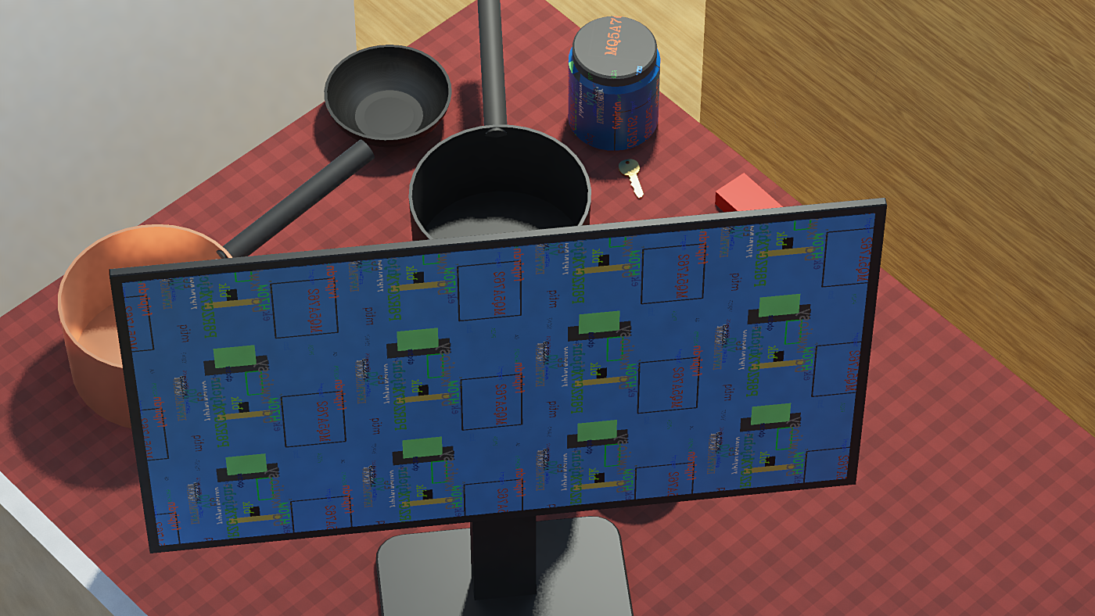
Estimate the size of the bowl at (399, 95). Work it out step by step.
Actual span ≈ 12.3 cm
Edge pixels: (324, 95), (450, 95)
Span in the image = 450 - 324 = 126 px
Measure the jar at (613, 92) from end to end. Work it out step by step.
Actual span ≈ 13.0 cm
Edge pixels: (612, 150), (615, 16)
Span in the image = sqrt((615 - 612)^2 + (150 - 16)^2) = 134 px
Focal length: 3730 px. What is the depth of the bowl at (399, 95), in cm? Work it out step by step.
Depth = focal length * actual span / span in the image = 3730 * 12.3 / 126 = 364.1 cm
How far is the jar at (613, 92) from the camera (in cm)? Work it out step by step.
Depth = focal length * actual span / span in the image = 3730 * 13.0 / 134 = 361.9 cm
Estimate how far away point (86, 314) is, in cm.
347.4
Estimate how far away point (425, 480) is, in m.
3.12
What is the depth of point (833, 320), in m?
3.01
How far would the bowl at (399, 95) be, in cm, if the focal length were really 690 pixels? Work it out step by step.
Depth = focal length * actual span / span in the image = 690 * 12.3 / 126 = 67.4 cm
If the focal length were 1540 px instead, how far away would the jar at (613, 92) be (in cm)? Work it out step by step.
Depth = focal length * actual span / span in the image = 1540 * 13.0 / 134 = 149.4 cm
